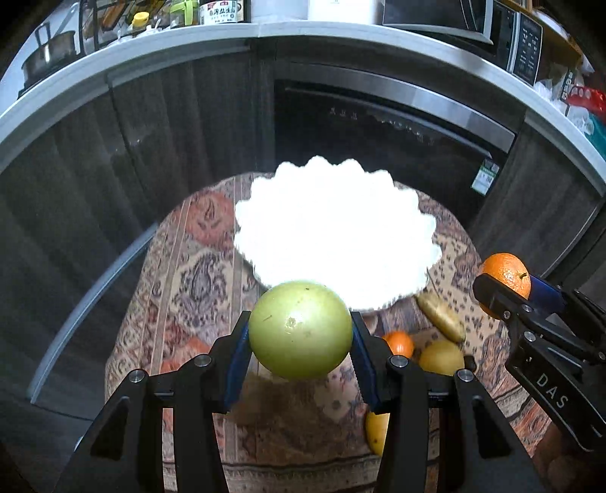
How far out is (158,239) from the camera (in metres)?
0.351

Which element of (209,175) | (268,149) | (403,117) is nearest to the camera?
(403,117)

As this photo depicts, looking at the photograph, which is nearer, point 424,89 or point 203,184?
point 424,89

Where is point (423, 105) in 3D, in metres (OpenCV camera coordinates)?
(0.257, -0.316, 0.358)

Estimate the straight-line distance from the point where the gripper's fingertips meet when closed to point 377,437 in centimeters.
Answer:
16.4

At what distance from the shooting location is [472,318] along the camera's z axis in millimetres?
275

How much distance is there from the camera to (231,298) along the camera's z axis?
294mm

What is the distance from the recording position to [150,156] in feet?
1.169

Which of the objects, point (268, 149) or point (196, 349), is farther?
point (268, 149)

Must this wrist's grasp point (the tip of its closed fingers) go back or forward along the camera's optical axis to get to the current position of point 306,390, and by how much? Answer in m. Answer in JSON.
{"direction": "forward", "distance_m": 0.097}

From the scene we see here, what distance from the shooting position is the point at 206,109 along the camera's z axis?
0.414m

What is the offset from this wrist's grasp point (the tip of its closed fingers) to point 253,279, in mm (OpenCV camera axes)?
(-63, -5, 185)

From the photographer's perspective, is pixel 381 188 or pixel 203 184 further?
pixel 203 184

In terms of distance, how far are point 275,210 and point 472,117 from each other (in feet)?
1.462

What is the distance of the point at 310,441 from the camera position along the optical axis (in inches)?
7.40

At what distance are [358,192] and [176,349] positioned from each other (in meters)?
0.373

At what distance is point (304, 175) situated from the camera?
1.262ft

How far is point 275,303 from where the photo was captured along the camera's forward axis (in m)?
0.092

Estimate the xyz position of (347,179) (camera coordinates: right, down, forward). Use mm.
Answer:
(85, -137, 391)

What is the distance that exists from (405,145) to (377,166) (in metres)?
0.099

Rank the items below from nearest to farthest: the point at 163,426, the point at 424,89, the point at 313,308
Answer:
the point at 313,308
the point at 163,426
the point at 424,89

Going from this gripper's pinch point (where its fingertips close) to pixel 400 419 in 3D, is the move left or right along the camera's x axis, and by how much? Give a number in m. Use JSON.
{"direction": "right", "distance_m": 0.027}

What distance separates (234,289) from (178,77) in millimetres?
419

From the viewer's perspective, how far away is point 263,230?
333mm

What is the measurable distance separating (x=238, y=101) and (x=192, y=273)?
1.478 ft

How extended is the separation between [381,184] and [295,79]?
35.9 centimetres

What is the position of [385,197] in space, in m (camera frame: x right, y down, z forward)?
(0.147, -0.103, 0.372)
